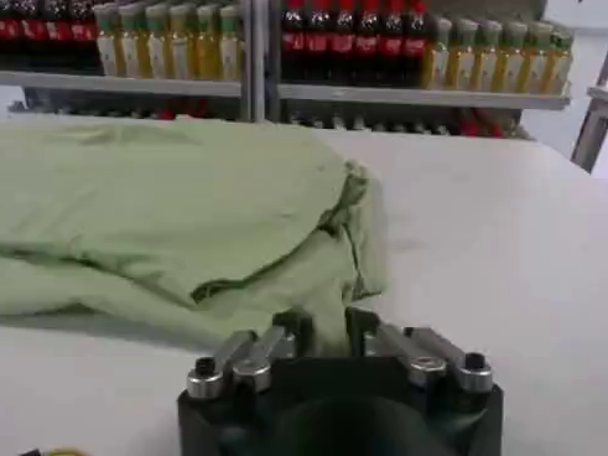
what depth is the shirt at (113, 211) at
Close to 34.8 cm.
what is distance between the surface at (405, 165) and the surface at (16, 228)
They're about 37.5 cm apart.
Could you work out the distance between the shirt at (113, 211) and the surface at (463, 45)?
Estimated: 116.8 cm.
From this vantage point, how far off is the surface at (60, 319)?
The depth is 23.2 cm.
Estimate how far from the lens the surface at (463, 45) is.
118.6 cm, roughly.
Say the depth of the surface at (562, 21).
Estimated at 155.4 cm.
